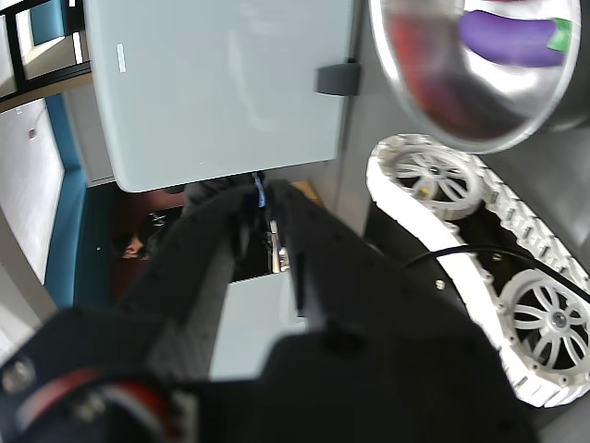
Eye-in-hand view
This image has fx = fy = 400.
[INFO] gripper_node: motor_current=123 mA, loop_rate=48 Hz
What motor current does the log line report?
123 mA
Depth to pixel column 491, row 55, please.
I'd estimate 0.26 metres.
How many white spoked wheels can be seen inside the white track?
Two white spoked wheels can be seen.
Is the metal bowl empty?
No, there is something inside the metal bowl.
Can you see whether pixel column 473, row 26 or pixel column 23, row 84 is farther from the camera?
The farther one is pixel column 23, row 84.
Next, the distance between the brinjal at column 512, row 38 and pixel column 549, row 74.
Close to 0.04 metres.
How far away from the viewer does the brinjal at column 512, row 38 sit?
Close to 0.23 metres.
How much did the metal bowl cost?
I can't tell from the photo.
